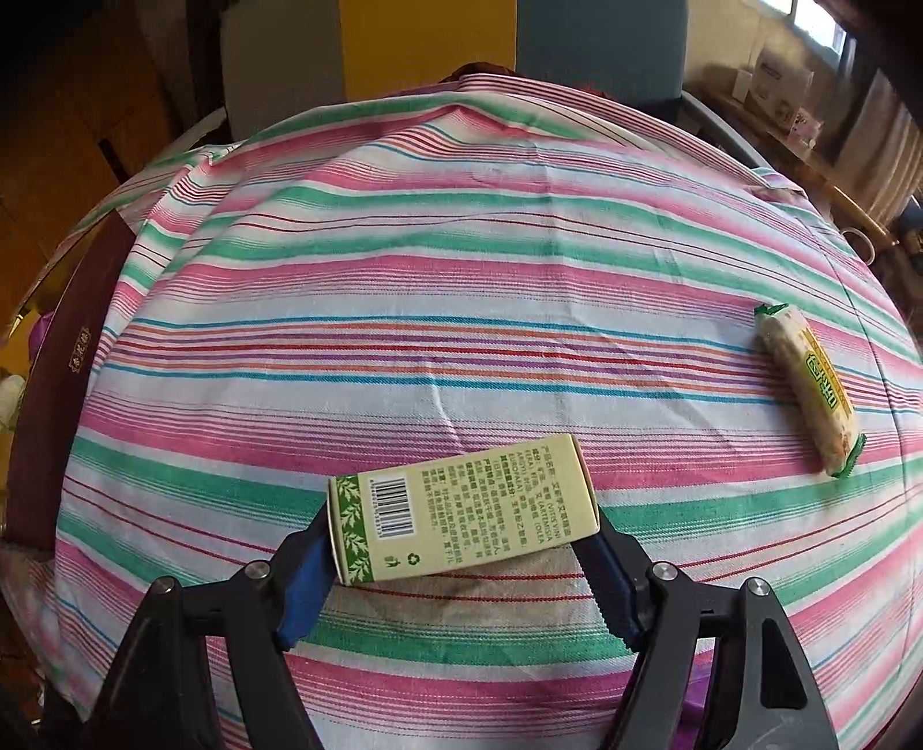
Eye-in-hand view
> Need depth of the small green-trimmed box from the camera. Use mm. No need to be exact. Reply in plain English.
That's 85mm.
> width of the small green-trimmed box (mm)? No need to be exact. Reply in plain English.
About 28mm across.
